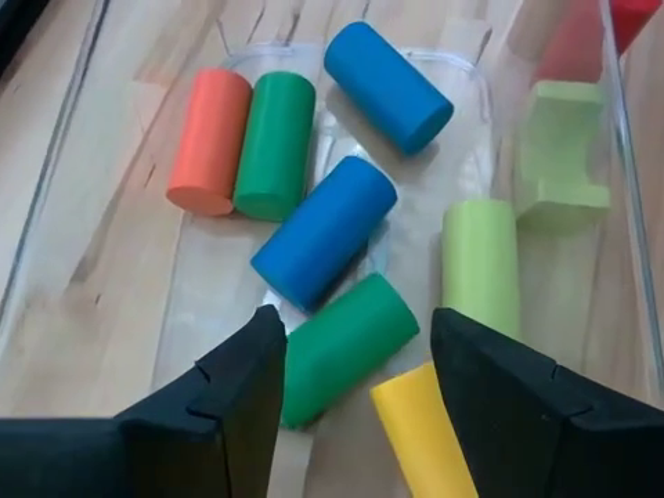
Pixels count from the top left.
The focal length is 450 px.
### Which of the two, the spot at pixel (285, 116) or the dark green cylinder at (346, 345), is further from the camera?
spot at pixel (285, 116)

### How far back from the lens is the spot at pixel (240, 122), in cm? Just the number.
20.0

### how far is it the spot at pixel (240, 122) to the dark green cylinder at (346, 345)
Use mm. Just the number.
109

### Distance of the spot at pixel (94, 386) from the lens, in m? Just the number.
0.192

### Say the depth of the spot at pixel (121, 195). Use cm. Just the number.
22.1

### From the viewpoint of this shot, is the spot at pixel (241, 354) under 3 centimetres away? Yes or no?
no

